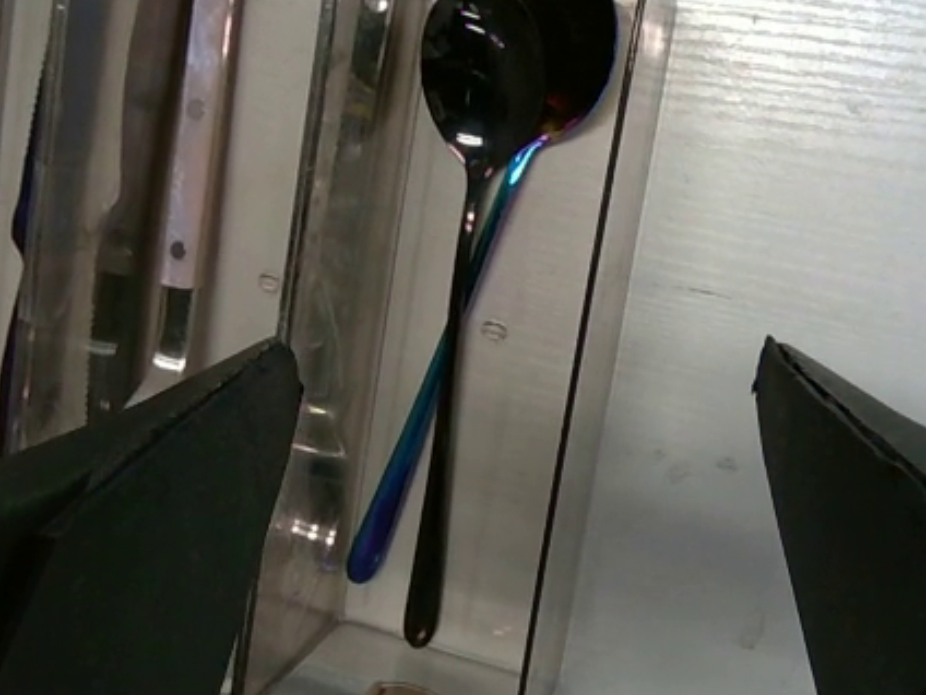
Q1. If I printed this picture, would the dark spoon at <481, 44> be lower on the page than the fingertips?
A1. no

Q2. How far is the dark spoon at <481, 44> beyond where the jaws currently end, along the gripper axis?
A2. 0.113 m

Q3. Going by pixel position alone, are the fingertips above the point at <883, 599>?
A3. yes

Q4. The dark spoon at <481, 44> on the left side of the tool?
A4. yes

